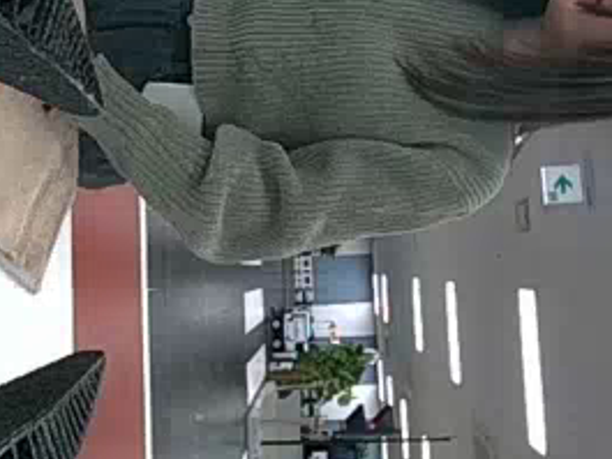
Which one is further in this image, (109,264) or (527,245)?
(527,245)

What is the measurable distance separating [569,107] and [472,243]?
203.45 inches

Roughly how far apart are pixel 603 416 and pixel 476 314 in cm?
244.2

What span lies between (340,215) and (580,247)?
3.103 m

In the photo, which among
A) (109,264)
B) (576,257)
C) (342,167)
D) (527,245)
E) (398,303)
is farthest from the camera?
(398,303)

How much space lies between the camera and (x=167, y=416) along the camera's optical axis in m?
3.367

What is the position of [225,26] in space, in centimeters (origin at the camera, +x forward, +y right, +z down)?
(60.0, -9.7, -24.5)

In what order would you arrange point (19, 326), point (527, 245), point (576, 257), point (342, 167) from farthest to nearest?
point (527, 245) > point (576, 257) > point (342, 167) > point (19, 326)

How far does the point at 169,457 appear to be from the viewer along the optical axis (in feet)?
10.992

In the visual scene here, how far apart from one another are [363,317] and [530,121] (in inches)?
378.18

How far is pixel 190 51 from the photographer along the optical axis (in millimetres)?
618

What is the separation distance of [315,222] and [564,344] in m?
3.475

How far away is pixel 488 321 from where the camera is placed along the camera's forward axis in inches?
200.00

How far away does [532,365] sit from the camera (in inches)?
154.00

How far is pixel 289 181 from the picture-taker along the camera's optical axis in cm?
52.6

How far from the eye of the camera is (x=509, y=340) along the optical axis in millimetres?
4514

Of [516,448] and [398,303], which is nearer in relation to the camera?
[516,448]

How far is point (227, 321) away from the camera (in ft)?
18.248

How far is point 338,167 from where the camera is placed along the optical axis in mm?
546

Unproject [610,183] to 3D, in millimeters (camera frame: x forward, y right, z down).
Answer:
(2793, 1692, -257)

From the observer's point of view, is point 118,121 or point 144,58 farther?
point 144,58

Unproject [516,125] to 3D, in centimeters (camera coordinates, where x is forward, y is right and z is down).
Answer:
(58.8, 24.5, -12.2)

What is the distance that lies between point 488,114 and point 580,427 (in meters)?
3.440
